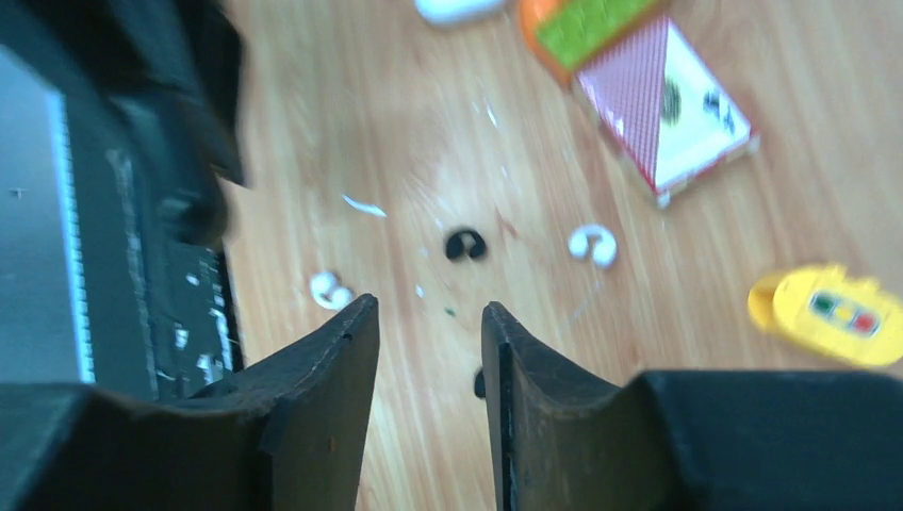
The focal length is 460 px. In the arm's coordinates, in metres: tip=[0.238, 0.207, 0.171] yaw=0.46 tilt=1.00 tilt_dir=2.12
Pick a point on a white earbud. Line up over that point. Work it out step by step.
White earbud: pixel (591, 231)
Going straight down, the gripper lands at: (473, 308)
Offset right in the image ≈ 0.075 m
Offset up in the image ≈ 0.047 m
Image right, in the arm's axes = (cos(yaw), sin(yaw)) = (cos(0.46), sin(0.46)) = (0.896, 0.444)
Image up, in the arm's axes = (-sin(yaw), cos(yaw)) = (-0.444, 0.896)
Move = offset right × image right + offset up × image up = 0.075 × (0.896, 0.444) + 0.047 × (-0.444, 0.896) = (0.046, 0.075) m
New position = tip + move = (0.238, 0.207) + (0.046, 0.075) = (0.284, 0.282) m
Length of the move = √(0.046² + 0.075²) = 0.088 m
Lined up to begin with (within 0.02 m)? 0.088 ≥ 0.02, so no
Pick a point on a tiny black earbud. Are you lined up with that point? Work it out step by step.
Tiny black earbud: pixel (465, 242)
Going straight down, the gripper lands at: (473, 308)
Offset right in the image ≈ -0.004 m
Offset up in the image ≈ 0.043 m
Image right, in the arm's axes = (cos(yaw), sin(yaw)) = (cos(0.46), sin(0.46)) = (0.896, 0.444)
Image up, in the arm's axes = (-sin(yaw), cos(yaw)) = (-0.444, 0.896)
Move = offset right × image right + offset up × image up = -0.004 × (0.896, 0.444) + 0.043 × (-0.444, 0.896) = (-0.023, 0.037) m
New position = tip + move = (0.238, 0.207) + (-0.023, 0.037) = (0.215, 0.244) m
Length of the move = √((-0.023)² + 0.037²) = 0.044 m
Lined up (within 0.02 m)? 0.044 ≥ 0.02, so no
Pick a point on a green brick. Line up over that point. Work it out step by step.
Green brick: pixel (588, 21)
Going straight down, the gripper lands at: (473, 308)
Offset right in the image ≈ 0.075 m
Offset up in the image ≈ 0.168 m
Image right, in the arm's axes = (cos(yaw), sin(yaw)) = (cos(0.46), sin(0.46)) = (0.896, 0.444)
Image up, in the arm's axes = (-sin(yaw), cos(yaw)) = (-0.444, 0.896)
Move = offset right × image right + offset up × image up = 0.075 × (0.896, 0.444) + 0.168 × (-0.444, 0.896) = (-0.007, 0.184) m
New position = tip + move = (0.238, 0.207) + (-0.007, 0.184) = (0.231, 0.391) m
Length of the move = √((-0.007)² + 0.184²) = 0.184 m
Lined up to begin with (within 0.02 m)? 0.184 ≥ 0.02, so no
